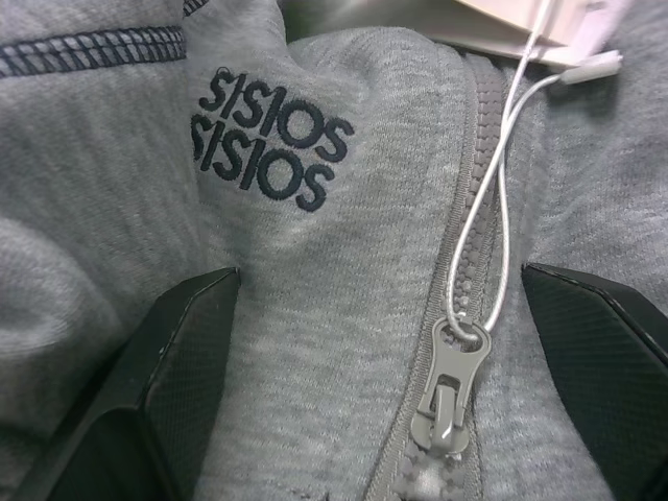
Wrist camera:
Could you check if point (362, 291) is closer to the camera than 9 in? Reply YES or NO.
YES
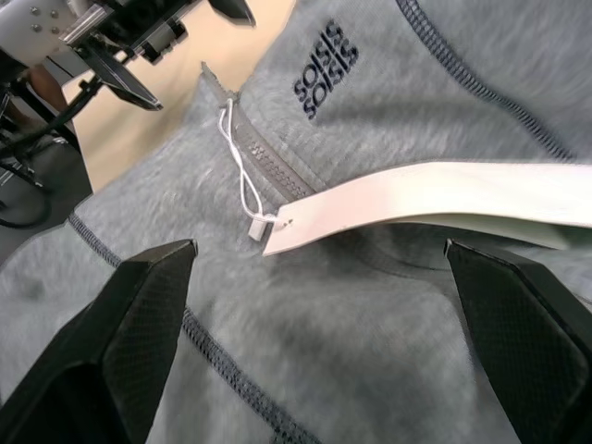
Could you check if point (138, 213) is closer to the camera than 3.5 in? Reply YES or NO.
NO
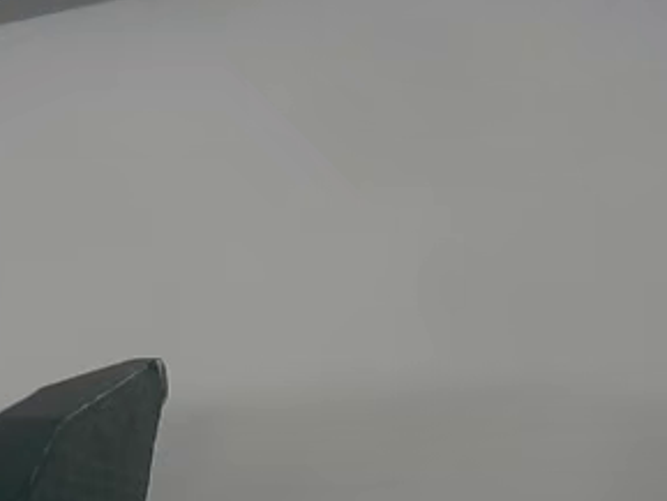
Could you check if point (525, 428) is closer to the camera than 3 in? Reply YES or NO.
NO
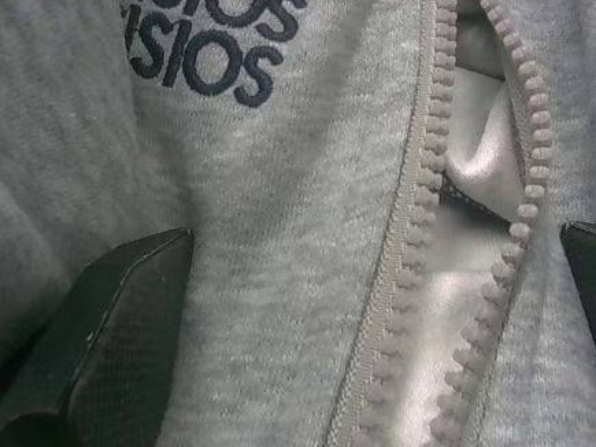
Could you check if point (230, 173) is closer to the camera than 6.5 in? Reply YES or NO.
YES
